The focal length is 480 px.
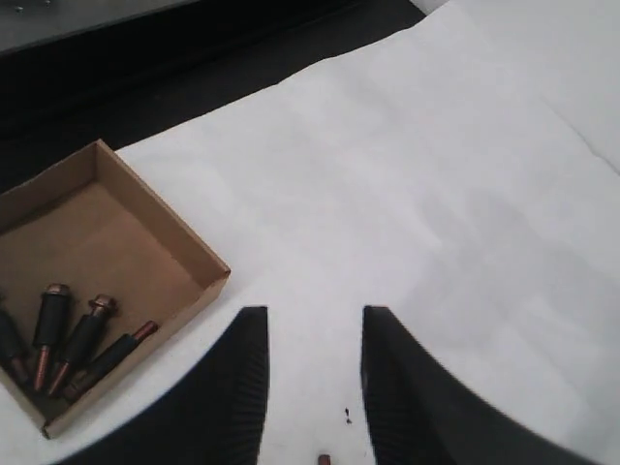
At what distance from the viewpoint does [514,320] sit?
1.604 feet

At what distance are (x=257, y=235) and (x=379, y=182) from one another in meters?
0.159

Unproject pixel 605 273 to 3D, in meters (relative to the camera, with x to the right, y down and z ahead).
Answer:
(0.351, 0.074, 0.575)

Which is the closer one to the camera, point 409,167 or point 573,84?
point 409,167

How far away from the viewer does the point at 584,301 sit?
538 millimetres

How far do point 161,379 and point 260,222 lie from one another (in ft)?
0.518

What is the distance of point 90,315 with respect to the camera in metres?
0.335

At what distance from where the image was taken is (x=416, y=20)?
2.385 feet

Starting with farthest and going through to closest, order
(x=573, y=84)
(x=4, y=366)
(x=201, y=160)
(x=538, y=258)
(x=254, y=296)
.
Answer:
1. (x=573, y=84)
2. (x=538, y=258)
3. (x=201, y=160)
4. (x=254, y=296)
5. (x=4, y=366)

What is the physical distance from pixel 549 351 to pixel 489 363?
79 millimetres

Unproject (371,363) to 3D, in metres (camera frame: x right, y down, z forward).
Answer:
(0.013, 0.032, 0.102)

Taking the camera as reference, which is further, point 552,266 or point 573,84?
point 573,84

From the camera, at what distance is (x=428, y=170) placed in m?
0.556

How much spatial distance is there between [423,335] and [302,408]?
13.6cm

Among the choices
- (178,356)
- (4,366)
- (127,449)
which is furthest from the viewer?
(178,356)

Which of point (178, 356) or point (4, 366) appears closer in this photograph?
point (4, 366)

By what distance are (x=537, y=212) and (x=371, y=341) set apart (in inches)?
21.74

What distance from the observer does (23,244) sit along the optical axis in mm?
358

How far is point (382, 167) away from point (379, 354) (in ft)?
1.475

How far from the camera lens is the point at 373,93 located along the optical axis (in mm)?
590

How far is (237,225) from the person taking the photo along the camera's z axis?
1.416 feet

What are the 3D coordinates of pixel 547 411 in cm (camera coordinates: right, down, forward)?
(22.0, 18.5, 44.8)

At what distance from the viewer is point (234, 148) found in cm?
47.4
